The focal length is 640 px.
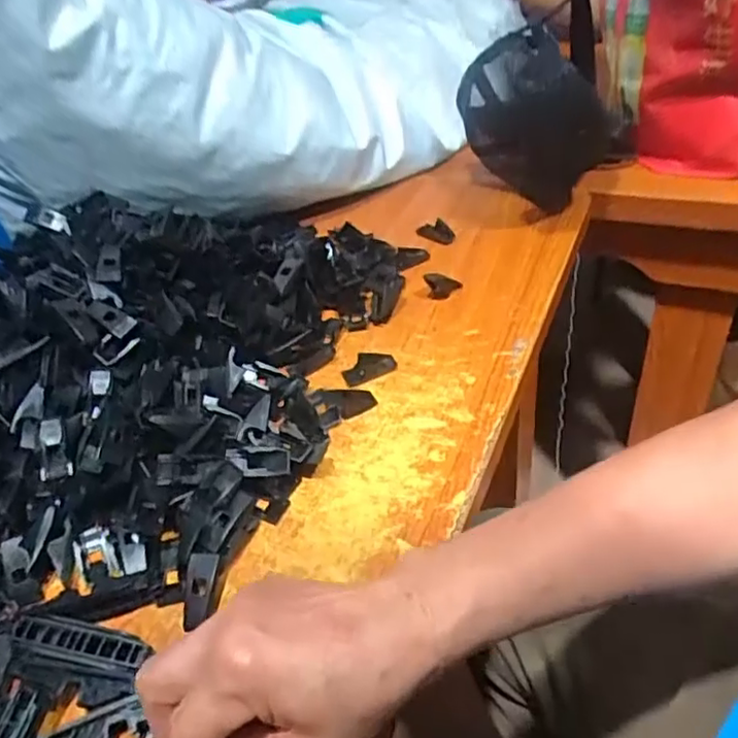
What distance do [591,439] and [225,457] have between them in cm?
94.8

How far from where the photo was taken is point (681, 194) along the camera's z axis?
647 millimetres

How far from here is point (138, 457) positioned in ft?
1.351

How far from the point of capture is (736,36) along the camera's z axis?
0.606 m

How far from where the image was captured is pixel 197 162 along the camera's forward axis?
0.565m

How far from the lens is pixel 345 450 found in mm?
440

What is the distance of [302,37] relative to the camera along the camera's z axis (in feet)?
2.442

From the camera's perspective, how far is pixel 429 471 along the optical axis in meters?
0.419

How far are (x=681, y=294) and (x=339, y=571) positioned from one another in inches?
22.17

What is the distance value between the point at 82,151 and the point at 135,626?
1.209 feet

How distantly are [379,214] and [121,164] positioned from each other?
0.260m

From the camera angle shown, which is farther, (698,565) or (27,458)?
(27,458)

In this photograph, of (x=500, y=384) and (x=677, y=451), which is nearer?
(x=677, y=451)

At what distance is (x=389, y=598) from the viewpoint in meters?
0.279

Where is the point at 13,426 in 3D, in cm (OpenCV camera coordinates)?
(-23.8, 3.8, 43.0)

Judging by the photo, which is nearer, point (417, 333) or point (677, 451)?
point (677, 451)

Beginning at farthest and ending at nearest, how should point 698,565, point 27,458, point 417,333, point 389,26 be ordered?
point 389,26 > point 417,333 > point 27,458 > point 698,565

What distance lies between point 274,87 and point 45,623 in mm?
474

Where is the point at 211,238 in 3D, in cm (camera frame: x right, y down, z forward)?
(-12.9, -10.7, 52.6)

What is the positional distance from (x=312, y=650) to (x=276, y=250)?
0.373 meters

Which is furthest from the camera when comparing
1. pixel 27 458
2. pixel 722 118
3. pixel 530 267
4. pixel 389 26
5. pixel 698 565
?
pixel 389 26

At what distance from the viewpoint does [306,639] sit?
25.7cm

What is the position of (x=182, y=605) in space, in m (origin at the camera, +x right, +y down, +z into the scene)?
(-0.106, 0.135, 0.365)
